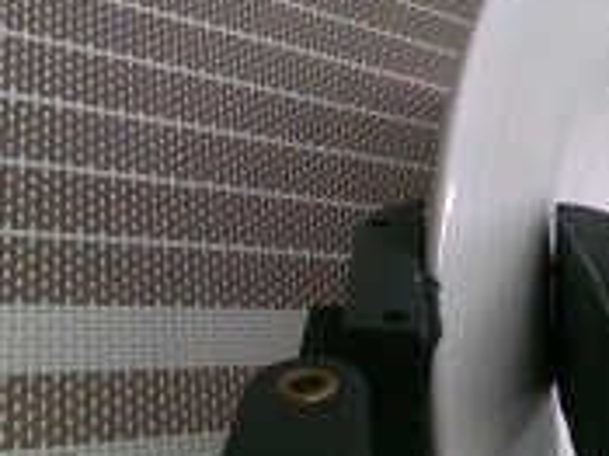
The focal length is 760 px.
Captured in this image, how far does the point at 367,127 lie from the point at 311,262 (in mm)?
42

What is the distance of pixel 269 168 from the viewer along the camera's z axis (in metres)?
0.168

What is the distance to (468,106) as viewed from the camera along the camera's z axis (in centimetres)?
9.1

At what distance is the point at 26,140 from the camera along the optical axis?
0.468 feet

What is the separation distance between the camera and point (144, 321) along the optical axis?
142 millimetres

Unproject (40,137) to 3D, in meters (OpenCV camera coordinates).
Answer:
(-0.046, -0.016, 0.144)

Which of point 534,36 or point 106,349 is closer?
point 534,36

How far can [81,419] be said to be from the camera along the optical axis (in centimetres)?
13.0

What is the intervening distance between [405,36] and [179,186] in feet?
0.283

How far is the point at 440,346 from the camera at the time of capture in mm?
85

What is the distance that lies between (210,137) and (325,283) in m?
0.039

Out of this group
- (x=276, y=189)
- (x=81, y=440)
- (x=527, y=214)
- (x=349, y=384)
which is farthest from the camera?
(x=276, y=189)

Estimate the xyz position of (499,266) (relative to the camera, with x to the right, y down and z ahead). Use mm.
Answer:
(24, 5, 91)

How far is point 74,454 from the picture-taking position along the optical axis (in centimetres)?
12.8

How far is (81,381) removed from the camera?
13.3 centimetres

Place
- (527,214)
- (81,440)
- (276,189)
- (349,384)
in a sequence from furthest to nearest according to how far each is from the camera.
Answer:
(276,189), (81,440), (527,214), (349,384)

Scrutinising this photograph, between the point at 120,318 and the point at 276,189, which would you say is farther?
the point at 276,189

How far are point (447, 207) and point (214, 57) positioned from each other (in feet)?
0.317

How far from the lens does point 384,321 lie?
3.07 inches

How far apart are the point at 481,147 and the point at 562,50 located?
0.083ft

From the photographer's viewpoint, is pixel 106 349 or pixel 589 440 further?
pixel 106 349

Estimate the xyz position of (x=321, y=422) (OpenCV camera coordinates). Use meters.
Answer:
(0.002, 0.017, 0.067)

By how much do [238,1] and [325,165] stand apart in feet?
0.142
